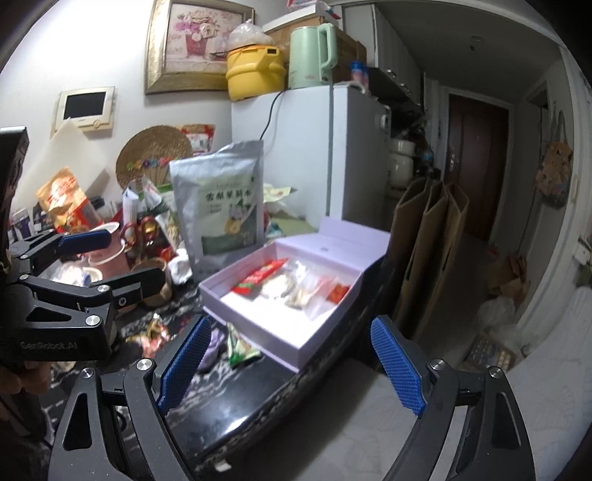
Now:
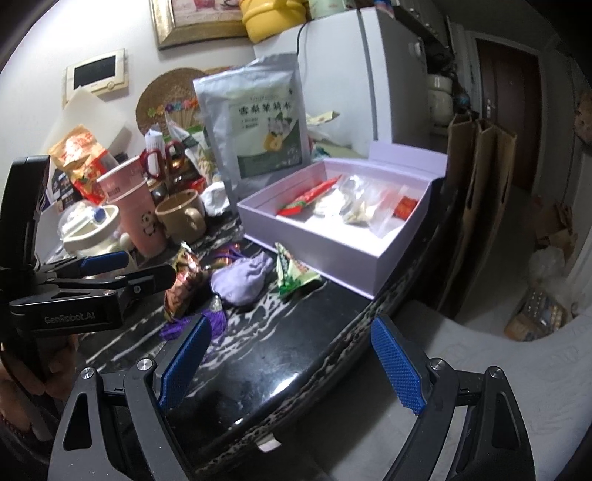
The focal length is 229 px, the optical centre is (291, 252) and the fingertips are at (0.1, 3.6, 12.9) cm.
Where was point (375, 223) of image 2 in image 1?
[309, 307]
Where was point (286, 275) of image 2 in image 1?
[234, 350]
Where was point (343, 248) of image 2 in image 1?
[275, 336]
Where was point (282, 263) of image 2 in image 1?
[232, 340]
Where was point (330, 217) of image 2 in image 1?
[273, 299]
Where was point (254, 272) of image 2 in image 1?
[211, 346]
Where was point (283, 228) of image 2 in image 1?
[233, 313]
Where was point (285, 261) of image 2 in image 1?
[234, 339]
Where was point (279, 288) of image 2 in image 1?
[229, 358]
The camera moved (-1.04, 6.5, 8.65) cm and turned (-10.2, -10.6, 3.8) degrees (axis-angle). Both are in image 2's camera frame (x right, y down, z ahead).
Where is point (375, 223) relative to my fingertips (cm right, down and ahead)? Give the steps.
In image 1: (309, 307)
Lens distortion: too large to triangulate
Depth by eye ≈ 30.3 cm
Right of the camera ≈ 11.8 cm
Down from the camera ≈ -4.1 cm
From the fingertips = (right, down, depth) - fingertips = (11.8, -4.1, 30.3) - (0.1, 3.6, 12.9) = (11.7, -7.7, 17.4) cm
Between the fingers? no
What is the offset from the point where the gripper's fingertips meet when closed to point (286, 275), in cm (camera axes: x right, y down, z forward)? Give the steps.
In image 1: (234, 350)
Lens distortion: too large to triangulate
Depth by eye ≈ 25.5 cm
Right of the camera = (x - centre x) * depth / focal length = (286 - 291) * 25.5 / 229 = -0.6 cm
Down from the camera = (y - centre y) * depth / focal length = (275 - 252) * 25.5 / 229 = 2.6 cm
From the fingertips = (right, down, depth) - fingertips = (-0.6, 2.6, 25.5) - (0.1, 3.6, 12.9) = (-0.7, -1.0, 12.6) cm
Between the fingers? no
